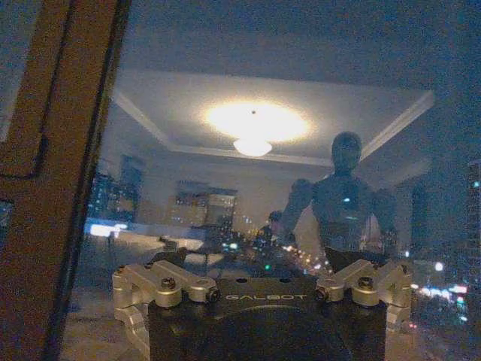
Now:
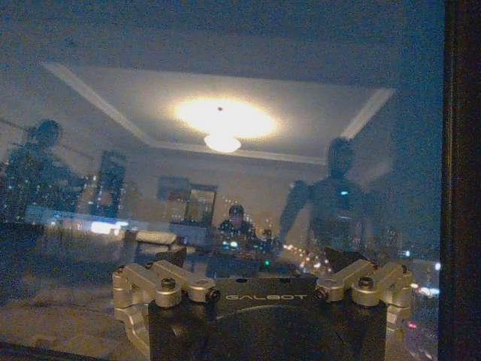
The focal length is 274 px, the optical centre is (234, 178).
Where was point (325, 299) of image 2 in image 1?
on the gripper
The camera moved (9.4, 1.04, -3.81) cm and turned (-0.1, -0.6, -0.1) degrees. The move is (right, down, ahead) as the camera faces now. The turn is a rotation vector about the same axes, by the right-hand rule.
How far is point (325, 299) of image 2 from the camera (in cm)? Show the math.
In image 1: it moves with the camera, so can't triangulate
Estimated depth ≈ 11.8 cm
